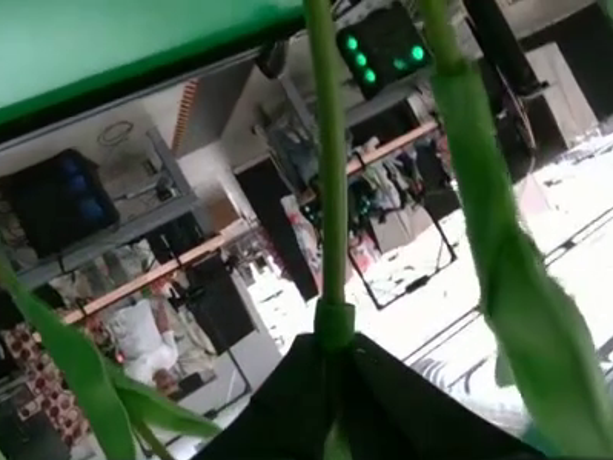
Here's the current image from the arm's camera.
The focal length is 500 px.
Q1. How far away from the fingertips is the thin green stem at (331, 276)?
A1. My estimate: 20 millimeters.

